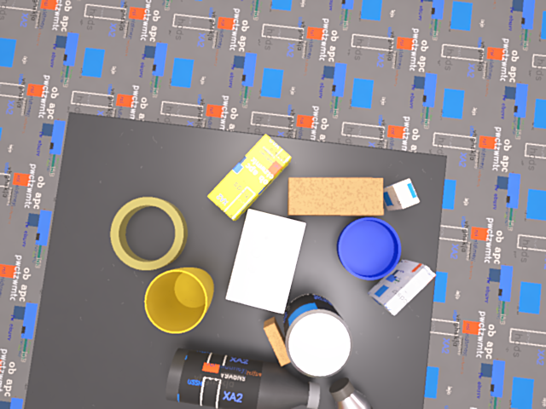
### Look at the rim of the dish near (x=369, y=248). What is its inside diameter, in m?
0.076 metres

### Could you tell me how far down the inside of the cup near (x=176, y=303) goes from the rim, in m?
0.095 metres

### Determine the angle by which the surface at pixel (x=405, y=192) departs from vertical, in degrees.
90°

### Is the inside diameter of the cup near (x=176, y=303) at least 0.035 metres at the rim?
yep

